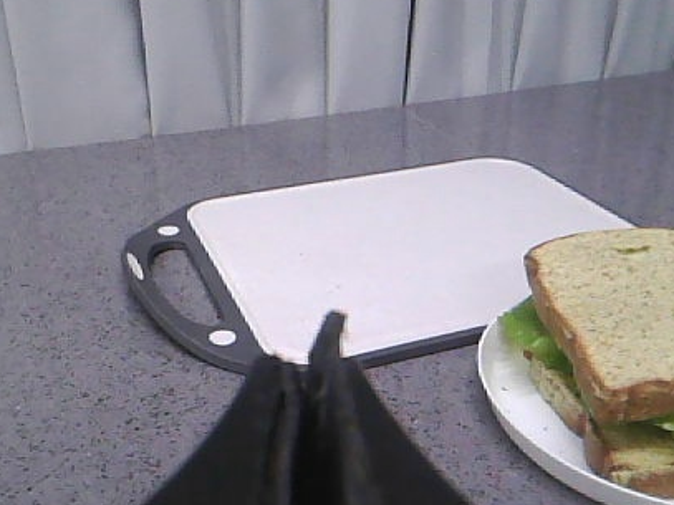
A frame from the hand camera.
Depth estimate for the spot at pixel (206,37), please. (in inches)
30.1 inches
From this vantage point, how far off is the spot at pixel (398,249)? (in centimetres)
56.7 centimetres
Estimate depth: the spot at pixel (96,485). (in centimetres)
37.0 centimetres
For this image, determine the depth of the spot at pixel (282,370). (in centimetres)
11.6 centimetres
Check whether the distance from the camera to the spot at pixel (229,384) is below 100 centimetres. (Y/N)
Y
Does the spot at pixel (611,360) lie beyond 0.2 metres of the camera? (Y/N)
Y
